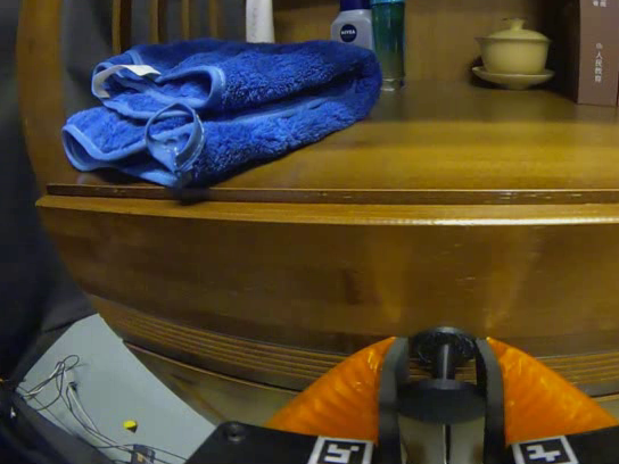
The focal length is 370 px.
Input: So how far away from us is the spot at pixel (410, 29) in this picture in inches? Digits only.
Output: 14.6
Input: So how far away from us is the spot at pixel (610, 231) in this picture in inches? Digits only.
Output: 3.4
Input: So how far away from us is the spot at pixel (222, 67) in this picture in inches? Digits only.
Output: 6.4
